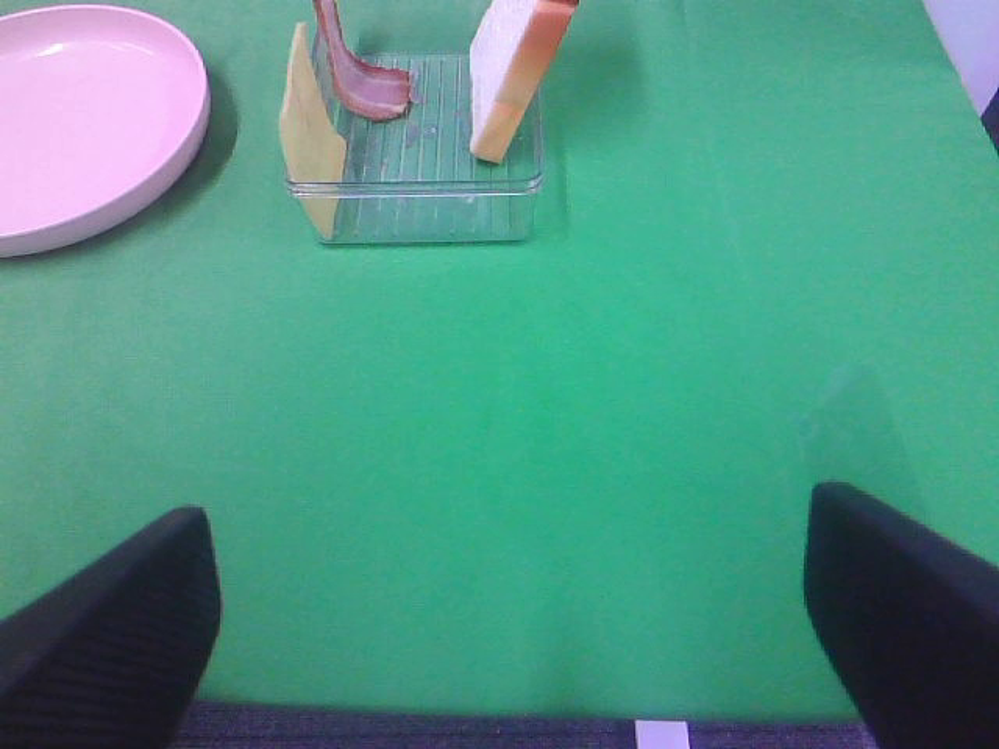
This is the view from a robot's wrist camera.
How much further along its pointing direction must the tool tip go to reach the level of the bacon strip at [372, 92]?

0.426 m

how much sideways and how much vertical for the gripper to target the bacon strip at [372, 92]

left: 0.073 m, up: 0.045 m

